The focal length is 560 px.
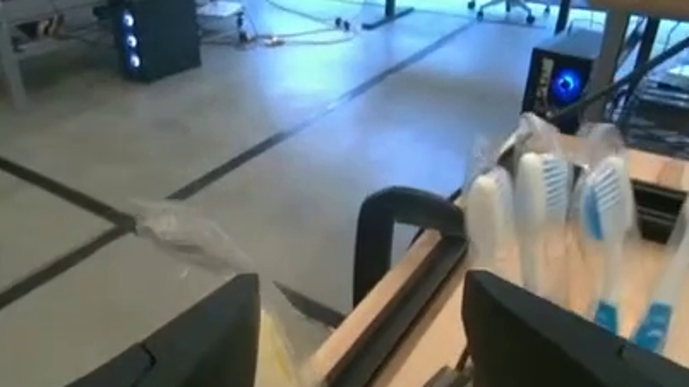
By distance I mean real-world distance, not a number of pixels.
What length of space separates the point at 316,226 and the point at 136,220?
0.67 metres

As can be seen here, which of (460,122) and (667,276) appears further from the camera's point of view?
(460,122)

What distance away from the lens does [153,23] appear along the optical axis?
316.0 centimetres

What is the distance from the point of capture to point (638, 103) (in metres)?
2.46

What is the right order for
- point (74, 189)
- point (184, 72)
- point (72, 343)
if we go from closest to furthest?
point (72, 343)
point (74, 189)
point (184, 72)

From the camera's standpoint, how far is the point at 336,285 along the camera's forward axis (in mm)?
1723

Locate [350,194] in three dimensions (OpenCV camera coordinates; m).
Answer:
(0.020, 0.004, 2.207)

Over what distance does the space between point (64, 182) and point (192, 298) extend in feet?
3.26

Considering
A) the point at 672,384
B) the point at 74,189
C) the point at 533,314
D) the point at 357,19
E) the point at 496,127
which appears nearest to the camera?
the point at 672,384

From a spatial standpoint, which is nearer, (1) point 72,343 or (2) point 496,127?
(1) point 72,343

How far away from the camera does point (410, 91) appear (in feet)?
10.42

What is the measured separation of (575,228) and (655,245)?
0.34 m

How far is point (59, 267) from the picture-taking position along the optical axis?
1.77 meters

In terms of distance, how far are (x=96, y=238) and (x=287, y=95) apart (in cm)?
151.7

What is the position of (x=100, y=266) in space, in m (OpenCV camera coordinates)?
(-0.806, 0.240, 1.786)

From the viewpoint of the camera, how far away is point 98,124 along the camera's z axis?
9.034 feet

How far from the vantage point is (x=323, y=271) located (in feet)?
5.84

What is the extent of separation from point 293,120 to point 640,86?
63.23 inches

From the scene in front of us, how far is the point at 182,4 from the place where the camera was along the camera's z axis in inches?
129.00

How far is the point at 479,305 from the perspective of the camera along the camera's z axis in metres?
0.10

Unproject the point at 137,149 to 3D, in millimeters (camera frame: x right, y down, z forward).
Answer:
(-953, -201, 2511)

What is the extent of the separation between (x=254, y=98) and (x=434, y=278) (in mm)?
2773

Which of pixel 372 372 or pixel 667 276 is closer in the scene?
pixel 667 276
